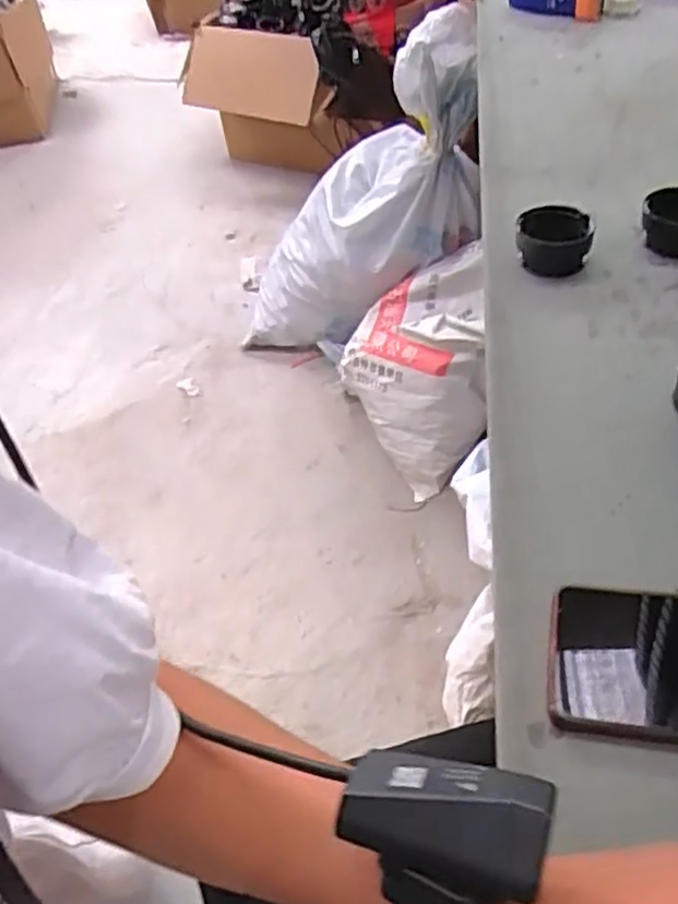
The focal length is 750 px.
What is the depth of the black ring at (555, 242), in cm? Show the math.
Edge pixels: (515, 241), (593, 241)
True size ≈ 6.4 cm
Apparent size = 593 − 515 = 78 px
Distance = focal length × true size ÷ apparent size = 750 × 6.4 ÷ 78 = 61.5 cm
